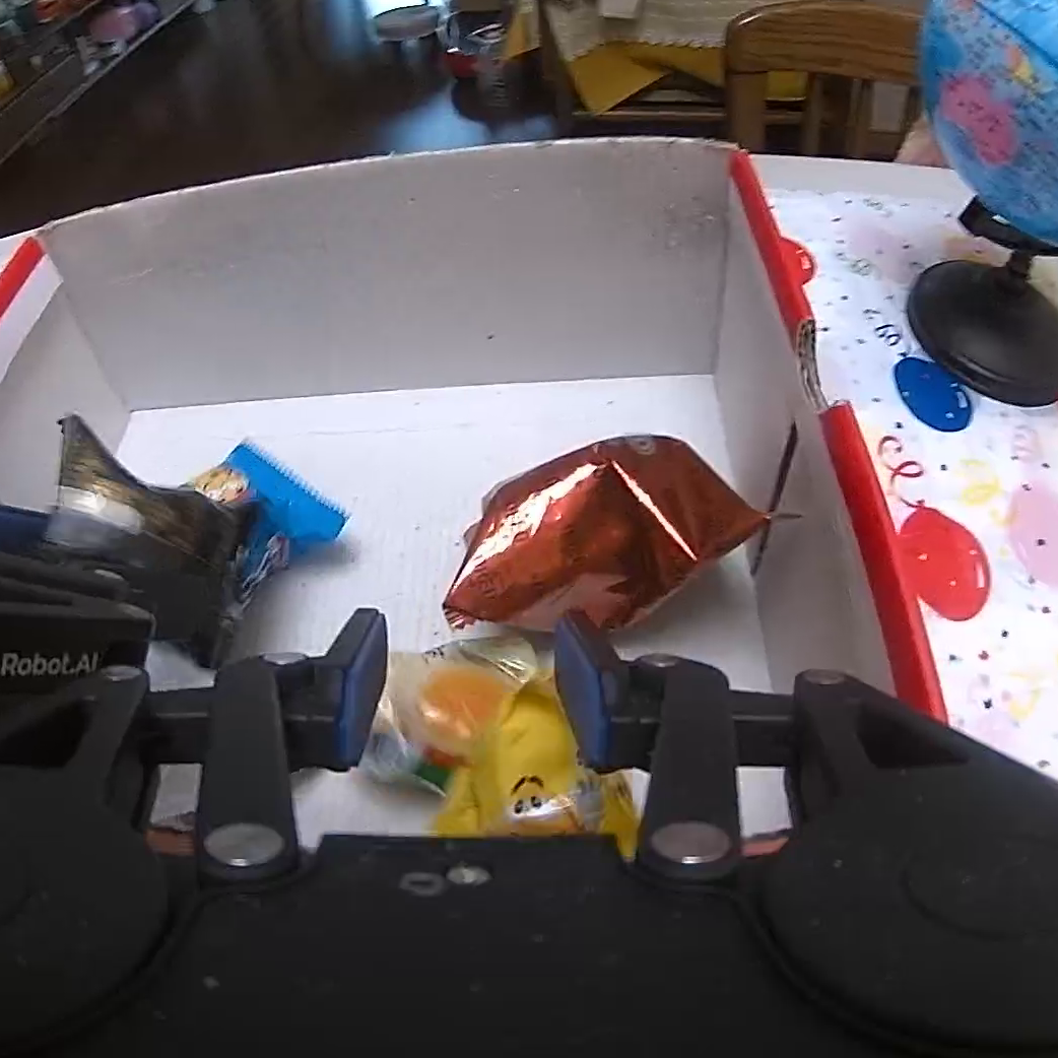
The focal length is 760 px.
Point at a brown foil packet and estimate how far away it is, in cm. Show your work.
Position in the image: (607, 526)
Edge pixels: (444, 609), (721, 480)
Span in the image = sqrt((721 - 444)**2 + (609 - 480)**2) = 306 px
Physical span ~ 8.5 cm
Distance = focal length * physical span / span in the image = 760 * 8.5 / 306 = 21.1 cm
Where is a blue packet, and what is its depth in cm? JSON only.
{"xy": [296, 521], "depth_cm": 25.4}
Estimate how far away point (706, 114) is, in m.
1.787
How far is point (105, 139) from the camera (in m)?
2.567
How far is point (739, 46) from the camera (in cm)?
61.4
